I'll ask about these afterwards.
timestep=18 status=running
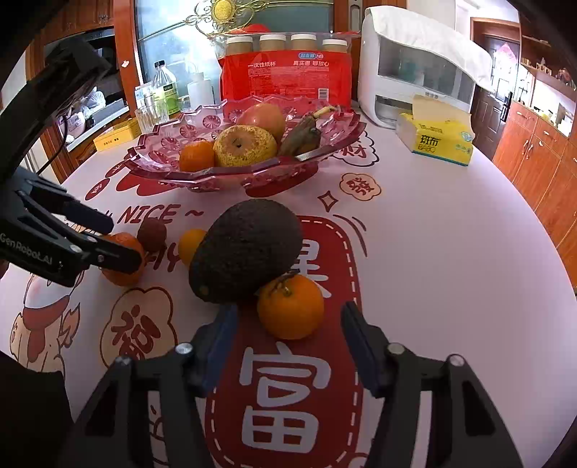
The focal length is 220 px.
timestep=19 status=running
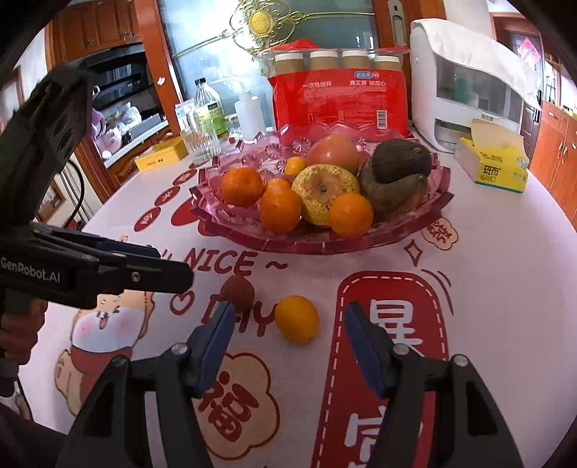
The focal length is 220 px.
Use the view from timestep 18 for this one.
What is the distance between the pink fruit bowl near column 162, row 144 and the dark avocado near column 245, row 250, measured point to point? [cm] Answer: 23.2 cm
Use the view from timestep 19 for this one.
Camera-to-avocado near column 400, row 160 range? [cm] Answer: 16.4 cm
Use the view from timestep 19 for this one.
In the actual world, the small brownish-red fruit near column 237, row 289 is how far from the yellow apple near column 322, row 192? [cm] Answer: 11.7 cm
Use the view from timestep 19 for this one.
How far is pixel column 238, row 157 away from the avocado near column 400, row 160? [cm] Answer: 20.9 cm
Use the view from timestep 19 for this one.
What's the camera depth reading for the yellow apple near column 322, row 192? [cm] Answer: 20.2 cm
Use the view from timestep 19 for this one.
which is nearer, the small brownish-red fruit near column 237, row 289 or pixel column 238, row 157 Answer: the small brownish-red fruit near column 237, row 289
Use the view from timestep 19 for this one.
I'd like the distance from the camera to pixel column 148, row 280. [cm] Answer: 9.7 cm
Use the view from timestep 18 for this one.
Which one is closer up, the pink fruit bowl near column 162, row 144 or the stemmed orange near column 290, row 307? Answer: the stemmed orange
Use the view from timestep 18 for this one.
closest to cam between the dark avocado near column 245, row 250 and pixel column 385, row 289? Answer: the dark avocado near column 245, row 250
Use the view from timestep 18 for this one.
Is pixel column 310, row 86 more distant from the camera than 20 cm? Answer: yes
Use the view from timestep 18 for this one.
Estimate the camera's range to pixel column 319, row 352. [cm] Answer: 12.6 cm
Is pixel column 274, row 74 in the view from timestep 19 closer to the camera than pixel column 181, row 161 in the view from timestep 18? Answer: no
